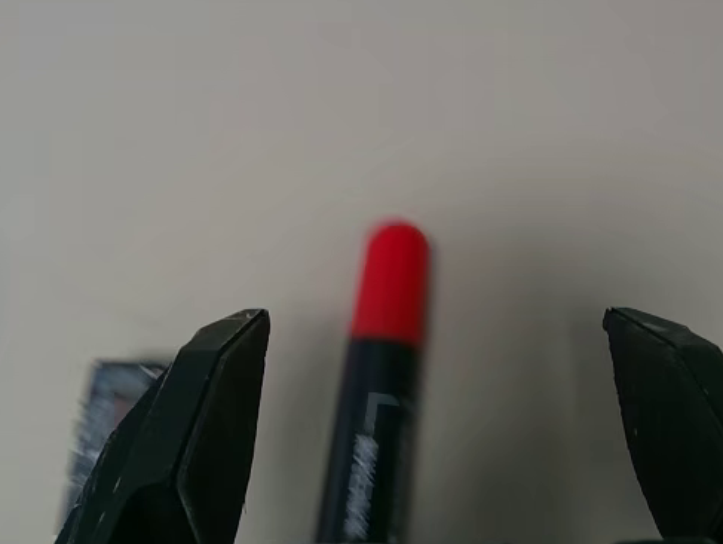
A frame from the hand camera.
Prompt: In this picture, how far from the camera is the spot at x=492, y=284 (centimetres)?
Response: 15.2 centimetres

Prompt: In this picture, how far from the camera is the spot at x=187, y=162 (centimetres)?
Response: 17.0 centimetres

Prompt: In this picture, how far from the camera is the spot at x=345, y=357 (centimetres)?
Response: 14.3 centimetres

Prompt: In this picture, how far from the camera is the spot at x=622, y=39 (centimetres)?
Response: 17.8 centimetres

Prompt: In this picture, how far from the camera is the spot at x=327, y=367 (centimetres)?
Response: 14.8 centimetres

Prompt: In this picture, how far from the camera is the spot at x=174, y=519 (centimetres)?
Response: 7.7 centimetres

